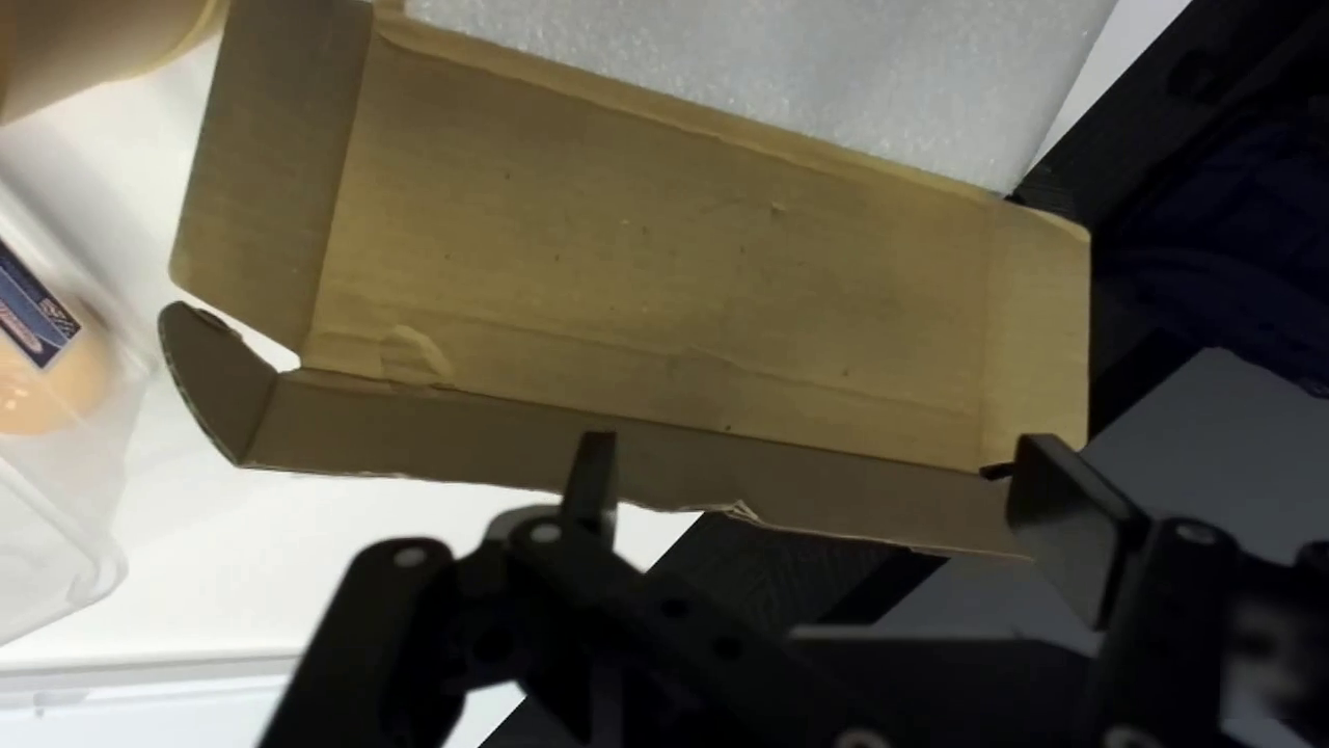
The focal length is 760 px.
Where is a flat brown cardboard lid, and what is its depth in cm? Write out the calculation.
Position in the image: (644, 270)
Endpoints: (181, 215), (1089, 330)
Apparent size = √((1089 − 181)² + (330 − 215)²) = 915 px
Actual size ≈ 32.9 cm
Depth = focal length × actual size ÷ apparent size = 760 × 32.9 ÷ 915 = 27.3 cm
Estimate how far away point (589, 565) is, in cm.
10.7
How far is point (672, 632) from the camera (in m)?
0.09
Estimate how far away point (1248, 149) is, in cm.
116.9
